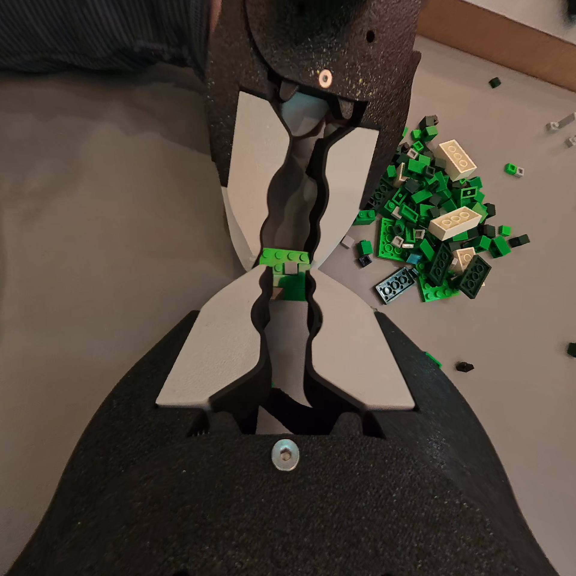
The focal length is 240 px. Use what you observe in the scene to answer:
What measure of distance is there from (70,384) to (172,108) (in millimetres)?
204

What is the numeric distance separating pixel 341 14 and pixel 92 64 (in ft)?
0.55

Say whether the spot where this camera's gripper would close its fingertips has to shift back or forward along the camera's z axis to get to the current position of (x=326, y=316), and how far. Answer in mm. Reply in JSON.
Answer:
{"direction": "back", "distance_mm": 51}

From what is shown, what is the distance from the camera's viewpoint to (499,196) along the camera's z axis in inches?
8.64

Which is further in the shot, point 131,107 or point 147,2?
point 131,107

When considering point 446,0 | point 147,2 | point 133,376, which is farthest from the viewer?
point 446,0

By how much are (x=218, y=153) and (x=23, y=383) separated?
0.17 meters

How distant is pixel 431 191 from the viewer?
0.629 ft

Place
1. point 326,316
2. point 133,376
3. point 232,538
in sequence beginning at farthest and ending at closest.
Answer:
point 326,316 > point 133,376 > point 232,538

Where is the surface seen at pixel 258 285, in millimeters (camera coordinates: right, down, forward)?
(-13, -1, 108)

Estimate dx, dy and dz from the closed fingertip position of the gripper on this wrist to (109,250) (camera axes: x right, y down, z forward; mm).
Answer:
(-120, -15, 19)

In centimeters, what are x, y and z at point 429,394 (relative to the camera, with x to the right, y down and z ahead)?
(3.8, 2.9, 6.5)

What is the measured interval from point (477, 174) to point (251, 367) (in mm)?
267

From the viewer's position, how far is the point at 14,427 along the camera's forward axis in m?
0.14

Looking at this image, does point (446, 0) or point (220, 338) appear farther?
point (446, 0)

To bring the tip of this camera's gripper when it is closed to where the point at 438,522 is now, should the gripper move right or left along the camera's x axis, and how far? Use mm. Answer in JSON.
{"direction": "right", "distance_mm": 25}

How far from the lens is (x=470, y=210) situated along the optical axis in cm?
18.8

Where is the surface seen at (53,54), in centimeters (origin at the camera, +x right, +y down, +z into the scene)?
(-14.7, -14.7, 15.2)

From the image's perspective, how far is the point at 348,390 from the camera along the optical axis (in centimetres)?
6.6

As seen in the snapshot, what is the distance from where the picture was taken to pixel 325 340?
0.266 ft

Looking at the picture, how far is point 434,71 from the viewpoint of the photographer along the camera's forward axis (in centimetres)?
23.0

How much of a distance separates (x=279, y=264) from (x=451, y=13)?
0.924ft

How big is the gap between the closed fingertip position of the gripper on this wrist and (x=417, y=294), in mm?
115

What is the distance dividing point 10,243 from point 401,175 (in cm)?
27.7

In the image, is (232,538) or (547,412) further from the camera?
(547,412)

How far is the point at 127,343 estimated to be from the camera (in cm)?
15.5

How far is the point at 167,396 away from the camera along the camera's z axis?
0.210 feet
